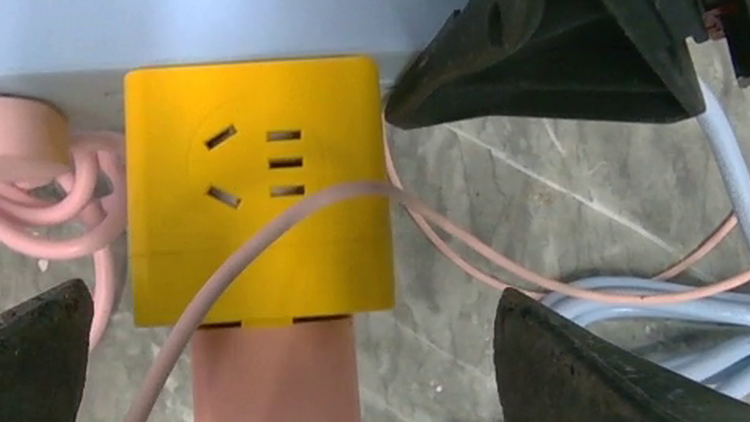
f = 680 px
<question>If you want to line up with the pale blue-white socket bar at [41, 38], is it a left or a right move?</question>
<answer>left</answer>
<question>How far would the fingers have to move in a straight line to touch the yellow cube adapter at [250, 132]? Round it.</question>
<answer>roughly 4 centimetres</answer>
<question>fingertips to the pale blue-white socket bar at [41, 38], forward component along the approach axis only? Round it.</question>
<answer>roughly 5 centimetres</answer>
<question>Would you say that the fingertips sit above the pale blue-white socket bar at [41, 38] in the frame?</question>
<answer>no</answer>
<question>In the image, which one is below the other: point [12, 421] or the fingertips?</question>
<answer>point [12, 421]</answer>
